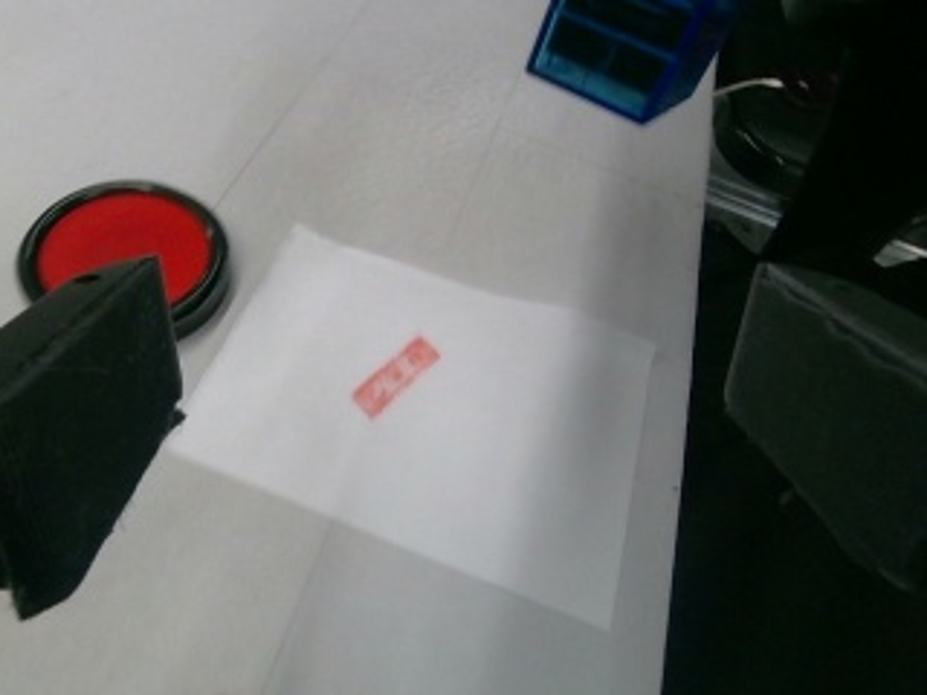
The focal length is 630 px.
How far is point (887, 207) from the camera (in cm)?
39.1
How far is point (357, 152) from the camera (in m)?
0.281
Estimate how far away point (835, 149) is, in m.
0.383
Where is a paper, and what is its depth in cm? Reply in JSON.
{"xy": [421, 403], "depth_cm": 22.0}
